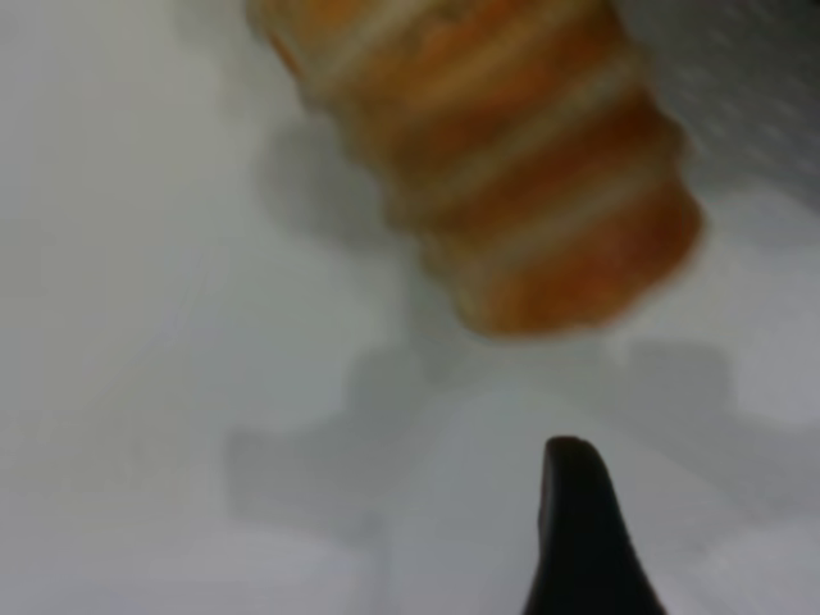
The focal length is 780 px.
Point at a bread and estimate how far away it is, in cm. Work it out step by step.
Location: (513, 167)
Edge pixels: (384, 191), (621, 23)
Span in pixels = sqrt((621 - 384)**2 + (191 - 23)**2) = 291 px
Actual span ~ 5.7 cm
Depth = focal length * actual span / span in pixels = 780 * 5.7 / 291 = 15.3 cm
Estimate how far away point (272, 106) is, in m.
0.194
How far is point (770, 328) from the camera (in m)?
0.202
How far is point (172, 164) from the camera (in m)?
0.196
